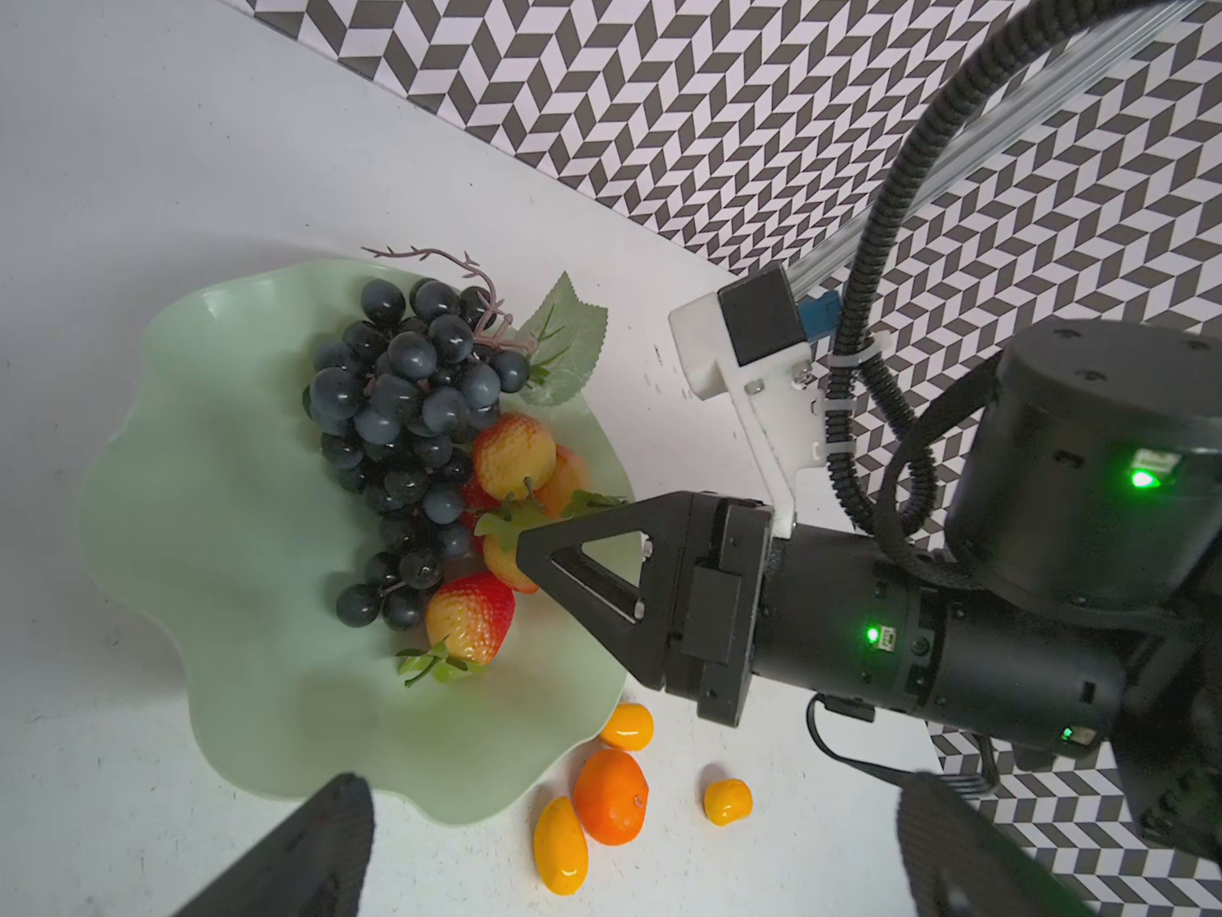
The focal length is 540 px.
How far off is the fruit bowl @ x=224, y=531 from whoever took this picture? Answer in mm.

214 mm

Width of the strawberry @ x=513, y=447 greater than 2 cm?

yes

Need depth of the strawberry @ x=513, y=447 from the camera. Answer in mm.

240 mm

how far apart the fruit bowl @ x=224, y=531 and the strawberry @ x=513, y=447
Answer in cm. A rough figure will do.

12 cm

